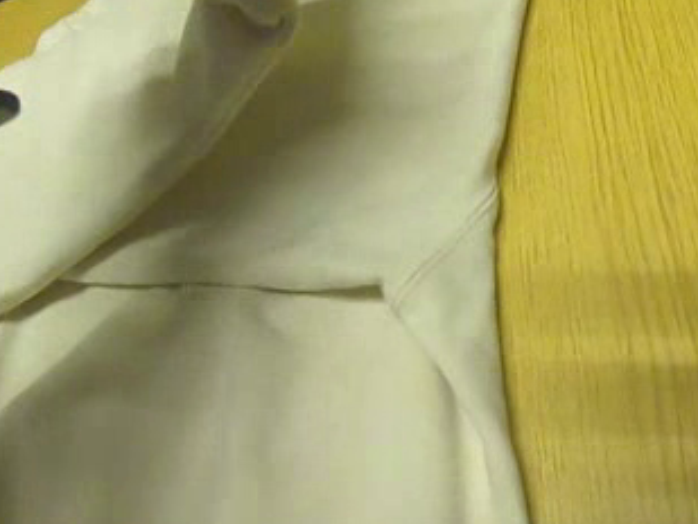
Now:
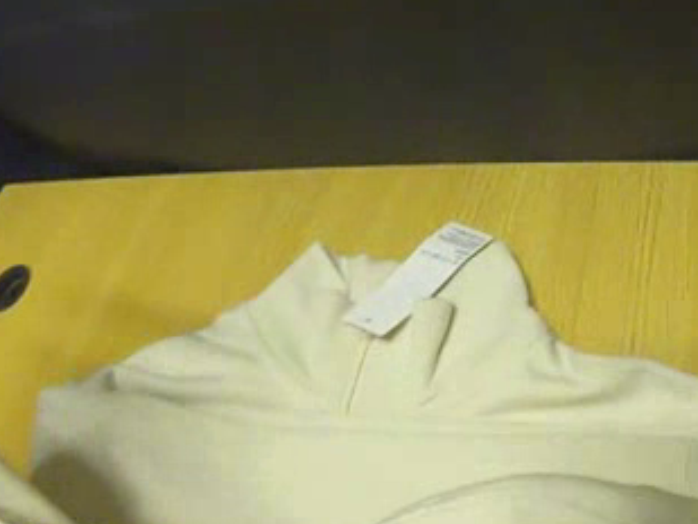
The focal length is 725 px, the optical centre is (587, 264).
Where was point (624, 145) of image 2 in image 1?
out of view
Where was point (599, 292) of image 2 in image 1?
out of view
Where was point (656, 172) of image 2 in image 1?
out of view
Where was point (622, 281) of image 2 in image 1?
out of view
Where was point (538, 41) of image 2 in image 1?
out of view
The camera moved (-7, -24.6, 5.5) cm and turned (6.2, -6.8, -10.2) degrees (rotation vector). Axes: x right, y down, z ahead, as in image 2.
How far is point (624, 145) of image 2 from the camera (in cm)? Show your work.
Same point in image 1: out of view, so can't triangulate
Depth ≈ 49.5 cm
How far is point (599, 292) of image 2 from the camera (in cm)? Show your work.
Same point in image 1: out of view, so can't triangulate
Depth ≈ 43.5 cm
